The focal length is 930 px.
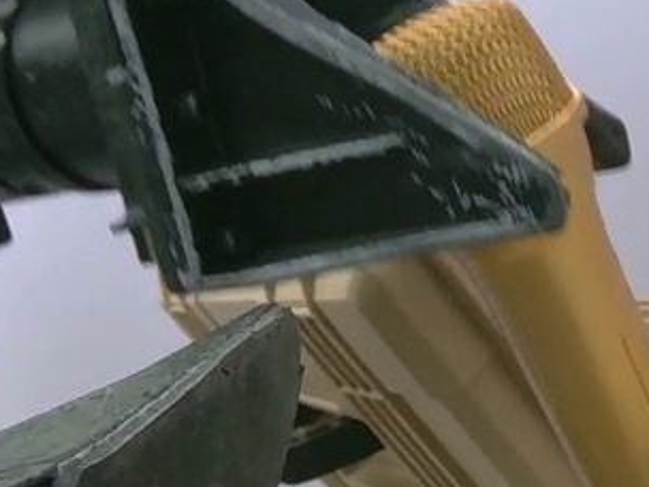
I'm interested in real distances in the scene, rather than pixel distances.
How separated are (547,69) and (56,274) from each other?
0.714m

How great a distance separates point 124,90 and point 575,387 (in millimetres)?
121

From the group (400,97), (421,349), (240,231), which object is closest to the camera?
(400,97)

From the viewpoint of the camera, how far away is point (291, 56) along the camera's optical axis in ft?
0.635

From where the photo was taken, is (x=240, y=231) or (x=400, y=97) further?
(x=240, y=231)

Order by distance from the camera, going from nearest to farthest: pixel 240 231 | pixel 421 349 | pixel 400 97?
pixel 400 97, pixel 240 231, pixel 421 349

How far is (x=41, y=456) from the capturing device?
0.093 metres

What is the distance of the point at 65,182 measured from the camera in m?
0.259

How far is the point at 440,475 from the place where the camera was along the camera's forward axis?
0.415 meters

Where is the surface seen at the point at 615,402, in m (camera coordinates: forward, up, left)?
(0.220, -0.039, -0.071)

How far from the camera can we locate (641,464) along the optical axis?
0.739 feet

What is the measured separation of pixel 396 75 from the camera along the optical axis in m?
0.186

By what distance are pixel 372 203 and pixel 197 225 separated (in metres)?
0.037

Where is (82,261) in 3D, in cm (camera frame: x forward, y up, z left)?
(87.1, -1.5, 20.0)

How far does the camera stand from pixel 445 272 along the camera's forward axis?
33.1 centimetres

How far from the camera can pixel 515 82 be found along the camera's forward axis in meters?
0.195

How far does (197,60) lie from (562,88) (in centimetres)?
7.9

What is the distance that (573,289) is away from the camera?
8.24 inches

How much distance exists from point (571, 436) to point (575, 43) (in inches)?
24.23

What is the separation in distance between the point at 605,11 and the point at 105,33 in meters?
0.625

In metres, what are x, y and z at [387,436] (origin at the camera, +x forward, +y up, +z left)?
(0.448, -0.091, -0.031)

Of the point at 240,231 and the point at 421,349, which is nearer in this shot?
the point at 240,231
